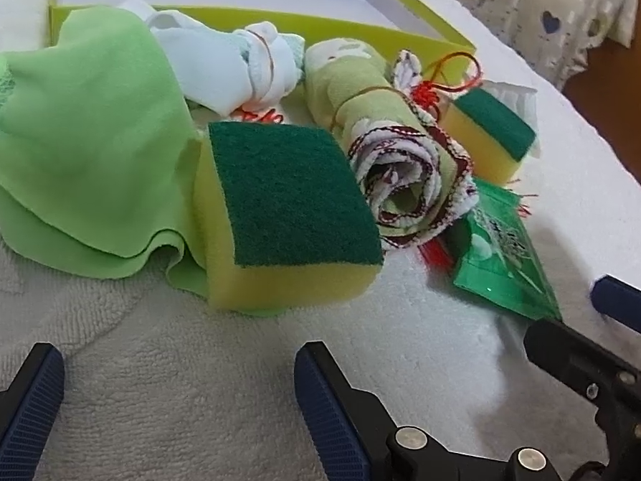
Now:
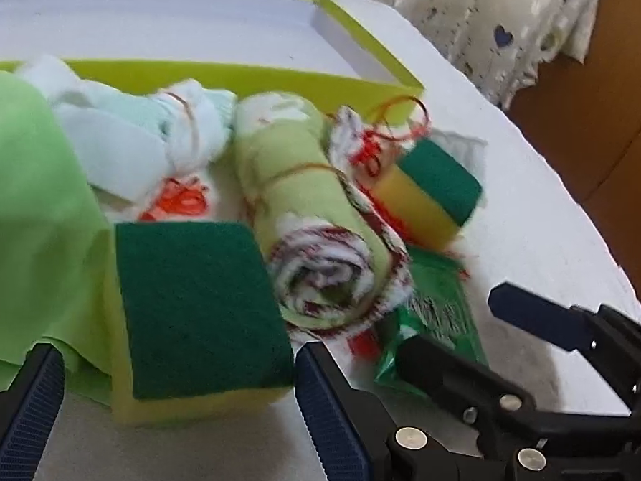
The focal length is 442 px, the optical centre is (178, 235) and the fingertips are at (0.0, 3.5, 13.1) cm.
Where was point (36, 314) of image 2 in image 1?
[132, 208]
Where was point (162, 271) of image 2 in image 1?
[257, 158]
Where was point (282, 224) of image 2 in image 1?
[357, 127]
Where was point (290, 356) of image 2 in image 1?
[376, 236]
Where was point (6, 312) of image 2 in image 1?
[102, 204]
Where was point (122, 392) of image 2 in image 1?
[220, 270]
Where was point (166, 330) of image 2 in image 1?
[265, 204]
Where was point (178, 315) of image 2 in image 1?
[275, 193]
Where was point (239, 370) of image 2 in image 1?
[335, 243]
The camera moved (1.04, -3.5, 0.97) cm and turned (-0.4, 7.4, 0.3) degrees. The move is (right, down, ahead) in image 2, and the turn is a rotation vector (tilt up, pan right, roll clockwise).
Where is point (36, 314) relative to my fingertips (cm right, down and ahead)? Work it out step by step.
In image 1: (132, 208)
Lens distortion: small
With the camera's turn undone = (132, 208) rotated by (0.4, -7.4, -0.3) degrees = (73, 205)
Parallax in y = 205 - 314 = -109 px
Pixels from centre = 205 - 235 = -30 px
Depth = (focal length * move down - pixels from centre * move ahead) / parallax = (442 * (-3.5) - (-30) * 0.97) / (-109) = (-1547 - (-29.1)) / (-109) = -1517.9 / (-109) = 13.9 cm
Right of the camera ≈ -4.7 cm
Down from the camera ≈ 2.6 cm
From the fingertips = (right, down, depth) - fingertips = (-4.7, 2.6, 13.9) - (0.0, 3.5, 13.1) = (-4.7, -0.9, 0.8) cm
Between the fingers? maybe
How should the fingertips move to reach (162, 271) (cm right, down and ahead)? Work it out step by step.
In image 1: (257, 158)
Lens distortion: small
With the camera's turn undone = (257, 158) rotated by (0.4, -7.4, -0.3) degrees = (199, 156)
Parallax in y = 156 - 271 = -115 px
Pixels from centre = 156 - 235 = -79 px
Depth = (focal length * move down - pixels from centre * move ahead) / parallax = (442 * (-3.5) - (-79) * 0.97) / (-115) = (-1547 - (-76.63)) / (-115) = -1470.37 / (-115) = 12.8 cm
Right of the camera = (x - centre x) * depth / focal length = (162 - 178) * 12.8 / 442 = -0.5 cm
Down from the camera = (y - centre y) * depth / focal length = (271 - 235) * 12.8 / 442 = 1.0 cm
From the fingertips = (right, down, depth) - fingertips = (-0.5, 1.0, 12.8) - (0.0, 3.5, 13.1) = (-0.5, -2.5, -0.3) cm
Between the fingers? no
